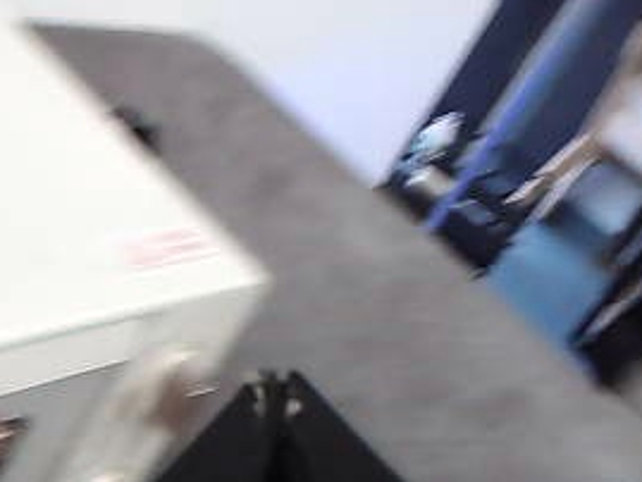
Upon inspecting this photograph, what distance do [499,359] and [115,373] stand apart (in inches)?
22.67

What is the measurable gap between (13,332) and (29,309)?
13 millimetres

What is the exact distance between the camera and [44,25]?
95.4 centimetres

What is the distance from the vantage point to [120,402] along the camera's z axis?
1.360 ft

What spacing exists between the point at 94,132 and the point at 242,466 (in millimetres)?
353

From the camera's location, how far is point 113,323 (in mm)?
365

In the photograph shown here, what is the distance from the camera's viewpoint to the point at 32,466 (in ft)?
1.327

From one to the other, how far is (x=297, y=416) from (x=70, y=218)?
28.2cm

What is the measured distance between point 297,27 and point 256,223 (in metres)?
0.426

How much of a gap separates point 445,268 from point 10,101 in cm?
63.5

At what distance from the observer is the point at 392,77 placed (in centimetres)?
149.4

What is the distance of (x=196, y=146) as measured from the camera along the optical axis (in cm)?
93.3

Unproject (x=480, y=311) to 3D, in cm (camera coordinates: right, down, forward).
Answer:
(14.2, 6.2, 97.5)

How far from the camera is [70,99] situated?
0.451m

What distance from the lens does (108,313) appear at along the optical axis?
357mm

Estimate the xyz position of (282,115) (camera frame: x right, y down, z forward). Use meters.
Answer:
(-0.039, -0.128, 1.093)

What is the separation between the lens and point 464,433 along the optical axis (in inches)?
31.42

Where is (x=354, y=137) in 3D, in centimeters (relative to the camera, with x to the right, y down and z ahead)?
(4.8, -14.8, 153.9)
